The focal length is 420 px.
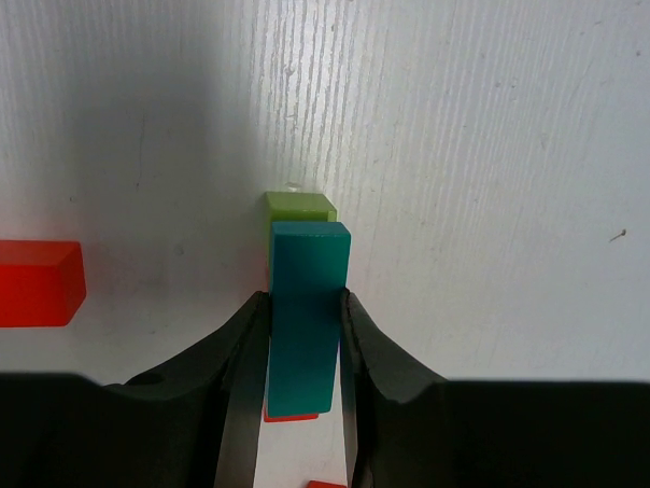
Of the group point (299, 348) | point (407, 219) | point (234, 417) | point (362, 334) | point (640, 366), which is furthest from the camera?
point (640, 366)

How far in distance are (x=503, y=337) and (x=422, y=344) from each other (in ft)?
0.16

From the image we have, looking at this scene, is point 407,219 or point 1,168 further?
point 407,219

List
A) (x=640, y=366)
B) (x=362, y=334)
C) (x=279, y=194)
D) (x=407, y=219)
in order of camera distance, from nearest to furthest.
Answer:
(x=362, y=334)
(x=279, y=194)
(x=407, y=219)
(x=640, y=366)

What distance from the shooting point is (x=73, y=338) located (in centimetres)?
18.0

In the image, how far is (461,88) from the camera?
17.6cm

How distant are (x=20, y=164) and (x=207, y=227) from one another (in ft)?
0.23

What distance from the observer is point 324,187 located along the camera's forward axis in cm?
17.9

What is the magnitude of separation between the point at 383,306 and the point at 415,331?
0.03 metres

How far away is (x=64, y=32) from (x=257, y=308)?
11.4 centimetres

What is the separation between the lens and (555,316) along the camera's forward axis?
0.23 metres

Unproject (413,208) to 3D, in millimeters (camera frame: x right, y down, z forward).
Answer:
(40, -16, 192)

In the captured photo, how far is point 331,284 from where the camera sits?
14.3 centimetres

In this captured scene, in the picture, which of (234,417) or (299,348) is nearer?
(234,417)

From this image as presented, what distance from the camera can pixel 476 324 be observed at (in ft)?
0.73

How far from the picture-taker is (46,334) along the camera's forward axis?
0.18 m

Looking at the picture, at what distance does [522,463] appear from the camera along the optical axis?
0.03 m

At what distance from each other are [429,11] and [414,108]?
0.04 m

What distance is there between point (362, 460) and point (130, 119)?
144mm

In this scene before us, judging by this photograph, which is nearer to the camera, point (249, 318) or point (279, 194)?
point (249, 318)

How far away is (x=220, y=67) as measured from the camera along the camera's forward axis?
15.5cm

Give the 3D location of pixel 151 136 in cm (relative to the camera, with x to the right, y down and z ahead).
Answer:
(-6.5, -4.0, 15.8)

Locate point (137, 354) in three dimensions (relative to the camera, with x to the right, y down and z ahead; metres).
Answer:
(-0.085, 0.050, 0.189)
